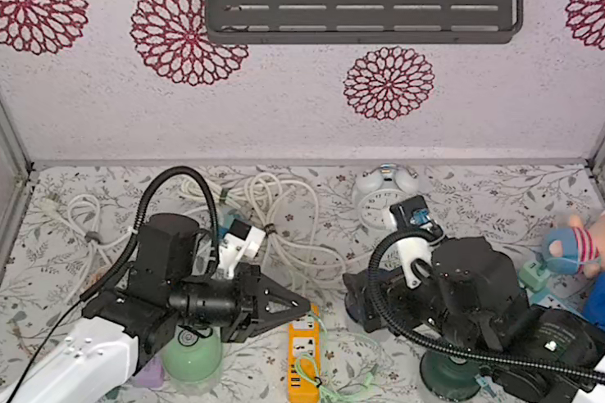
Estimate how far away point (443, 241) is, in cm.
61.8
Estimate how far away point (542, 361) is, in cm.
51.0
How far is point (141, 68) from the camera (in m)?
1.109
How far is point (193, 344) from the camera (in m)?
0.861
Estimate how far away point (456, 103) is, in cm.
118.4
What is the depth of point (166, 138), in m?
1.241
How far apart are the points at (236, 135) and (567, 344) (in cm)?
85.1
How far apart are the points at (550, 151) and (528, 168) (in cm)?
7.5
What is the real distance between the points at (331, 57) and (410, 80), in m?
0.161
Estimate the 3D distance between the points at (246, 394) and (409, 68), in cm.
64.9
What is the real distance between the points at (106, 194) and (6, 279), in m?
0.241
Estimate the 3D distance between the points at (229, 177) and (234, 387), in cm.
44.9
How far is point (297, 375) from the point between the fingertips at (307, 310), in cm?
18.5
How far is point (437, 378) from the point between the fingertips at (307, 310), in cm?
23.1
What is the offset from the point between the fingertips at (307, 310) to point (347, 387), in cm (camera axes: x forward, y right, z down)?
17.7, 6.8, 14.4
